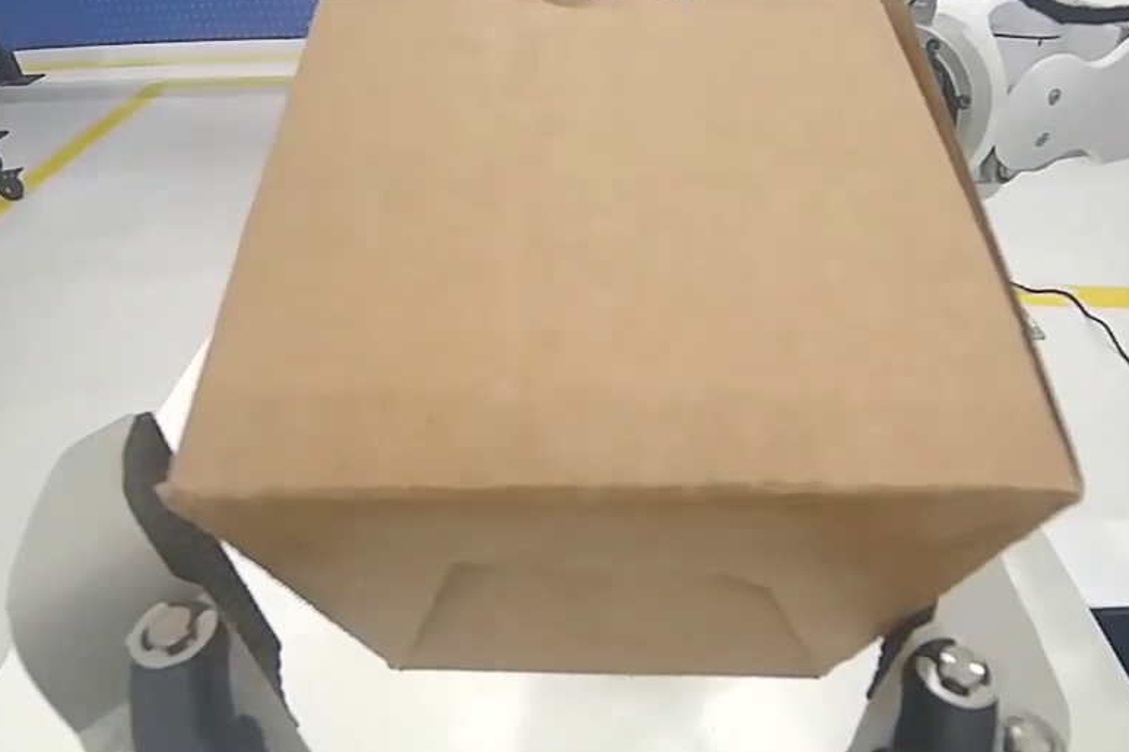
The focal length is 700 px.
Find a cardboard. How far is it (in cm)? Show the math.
Location: (621, 340)
Edge pixels: (221, 315), (1015, 307)
Apparent size = √((1015 − 221)² + (315 − 307)²) = 794 px
Physical size ≈ 8.2 cm
Distance from the camera = focal length × physical size / apparent size = 700 × 8.2 / 794 = 7.2 cm
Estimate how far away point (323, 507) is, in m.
0.064
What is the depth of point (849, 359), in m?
0.068
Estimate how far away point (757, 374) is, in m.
0.067
